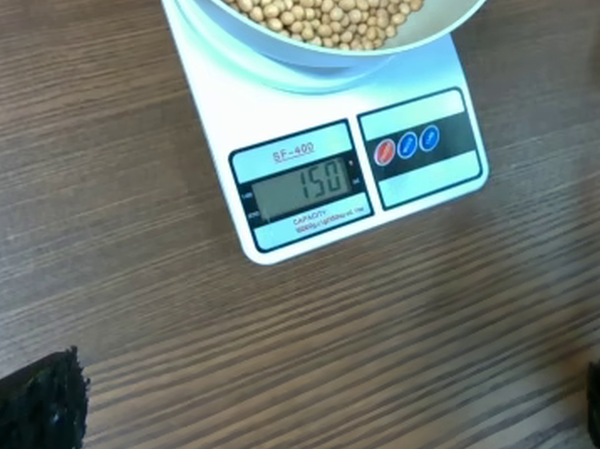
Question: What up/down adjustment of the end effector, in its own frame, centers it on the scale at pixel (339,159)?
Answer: Down 4.2 cm

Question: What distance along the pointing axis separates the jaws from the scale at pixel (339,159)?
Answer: 20.4 cm

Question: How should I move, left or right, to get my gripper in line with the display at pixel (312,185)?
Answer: Left

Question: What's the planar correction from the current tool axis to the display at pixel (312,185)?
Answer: Left 2.0 cm, down 5.2 cm

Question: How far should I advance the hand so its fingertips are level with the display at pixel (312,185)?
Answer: 19.3 cm

